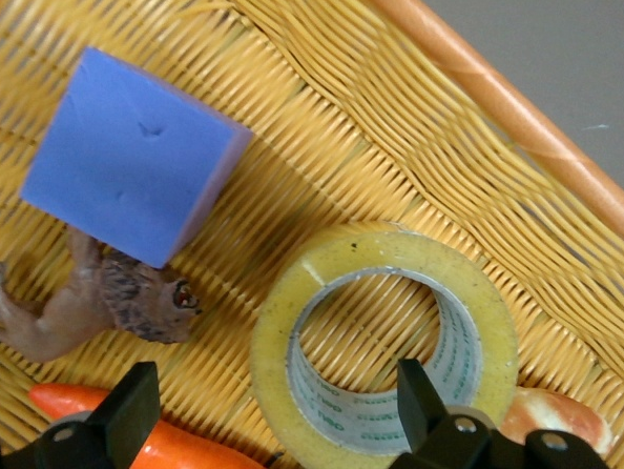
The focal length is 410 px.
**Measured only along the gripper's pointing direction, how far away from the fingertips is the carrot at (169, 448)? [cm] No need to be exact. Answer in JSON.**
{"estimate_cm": 3}

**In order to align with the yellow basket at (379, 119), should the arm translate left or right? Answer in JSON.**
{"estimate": "right"}

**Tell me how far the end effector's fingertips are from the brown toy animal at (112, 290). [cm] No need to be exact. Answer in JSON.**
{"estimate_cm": 9}

